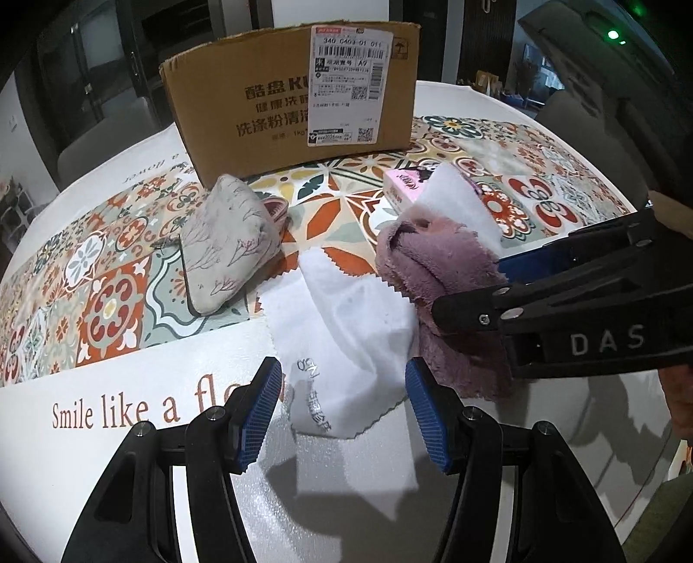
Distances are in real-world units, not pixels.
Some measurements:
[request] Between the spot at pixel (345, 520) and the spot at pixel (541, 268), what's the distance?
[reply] About 16.6 cm.
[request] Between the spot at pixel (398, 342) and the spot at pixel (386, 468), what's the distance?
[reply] About 6.4 cm.
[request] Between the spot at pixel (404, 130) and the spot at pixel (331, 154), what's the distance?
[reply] About 8.4 cm.
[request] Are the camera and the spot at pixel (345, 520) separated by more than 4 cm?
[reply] Yes.
